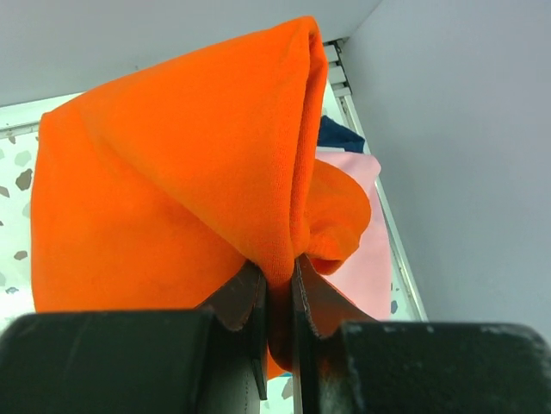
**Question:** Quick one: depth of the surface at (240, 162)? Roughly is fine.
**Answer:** around 13 cm

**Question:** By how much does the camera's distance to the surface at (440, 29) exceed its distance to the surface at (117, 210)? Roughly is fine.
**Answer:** around 17 cm

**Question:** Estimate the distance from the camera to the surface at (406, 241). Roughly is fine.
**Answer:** around 46 cm

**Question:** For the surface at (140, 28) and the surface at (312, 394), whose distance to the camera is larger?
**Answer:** the surface at (140, 28)

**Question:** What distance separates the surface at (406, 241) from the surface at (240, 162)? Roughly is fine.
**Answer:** around 39 cm

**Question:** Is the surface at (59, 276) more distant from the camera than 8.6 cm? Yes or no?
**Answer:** yes

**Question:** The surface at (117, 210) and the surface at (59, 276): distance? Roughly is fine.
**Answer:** around 4 cm

